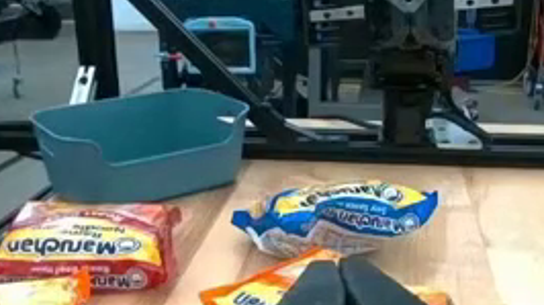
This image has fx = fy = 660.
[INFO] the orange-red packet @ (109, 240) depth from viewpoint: 48 cm.
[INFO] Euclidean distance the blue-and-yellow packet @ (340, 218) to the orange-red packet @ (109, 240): 17 cm.
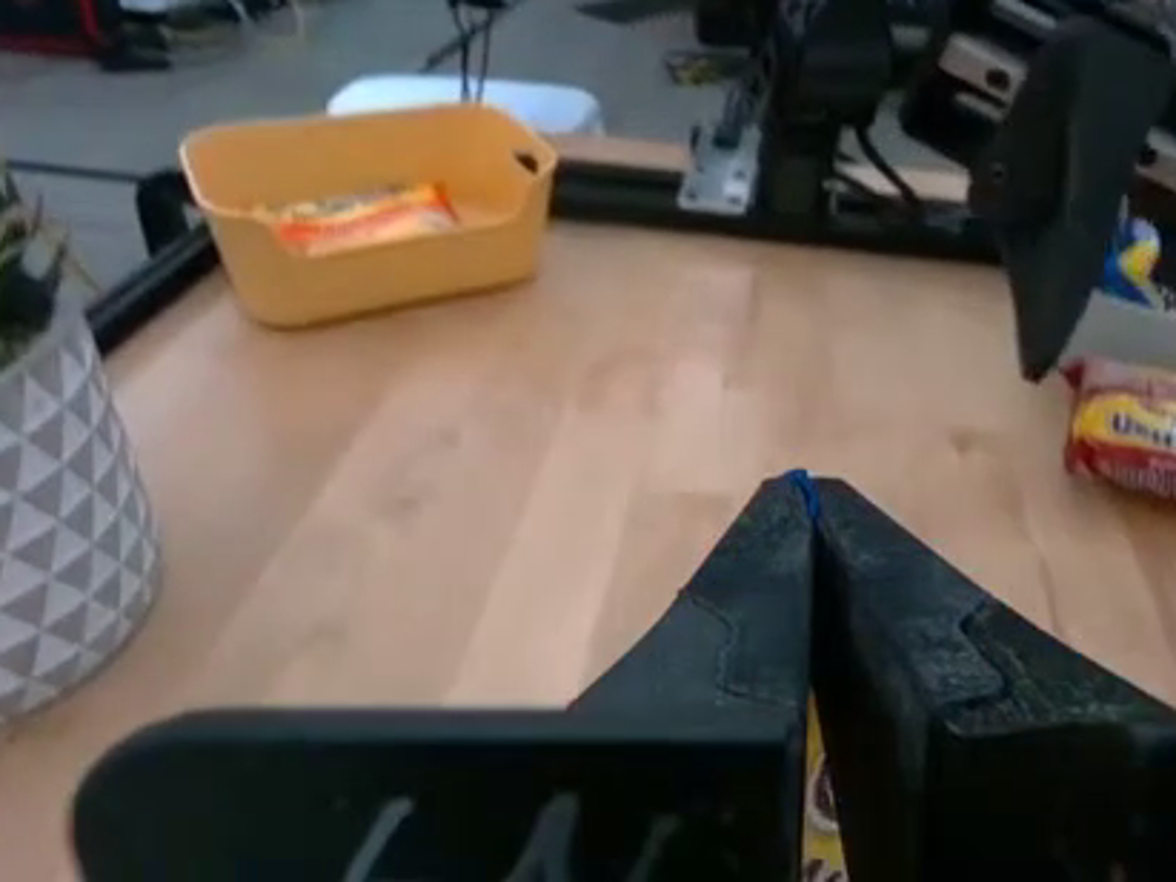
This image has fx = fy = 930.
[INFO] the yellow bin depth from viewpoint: 58 cm.
